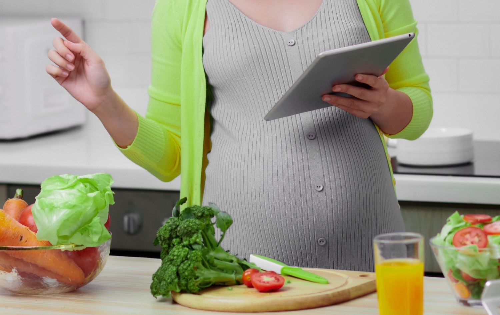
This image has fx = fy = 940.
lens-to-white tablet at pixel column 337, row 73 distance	1.51 meters
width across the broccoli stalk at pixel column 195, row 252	0.14 meters
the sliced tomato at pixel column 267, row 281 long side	0.05 meters
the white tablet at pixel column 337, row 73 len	0.27 meters
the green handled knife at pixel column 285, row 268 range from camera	1.50 meters
